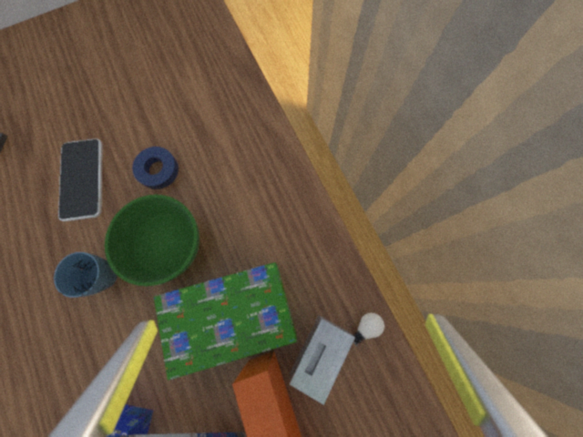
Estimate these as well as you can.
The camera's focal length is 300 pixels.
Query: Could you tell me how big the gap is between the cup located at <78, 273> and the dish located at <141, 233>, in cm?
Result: 1.0
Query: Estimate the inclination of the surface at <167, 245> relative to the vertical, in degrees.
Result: 90
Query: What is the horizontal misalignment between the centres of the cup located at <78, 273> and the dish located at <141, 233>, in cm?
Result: 10.8
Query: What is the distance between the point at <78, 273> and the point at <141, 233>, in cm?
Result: 10.4
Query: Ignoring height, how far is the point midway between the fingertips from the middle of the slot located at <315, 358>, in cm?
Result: 8.3
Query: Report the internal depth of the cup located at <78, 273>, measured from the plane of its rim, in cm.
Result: 5.5
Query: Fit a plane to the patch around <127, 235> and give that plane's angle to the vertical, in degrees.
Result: 21
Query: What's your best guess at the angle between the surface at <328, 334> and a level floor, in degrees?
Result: 0
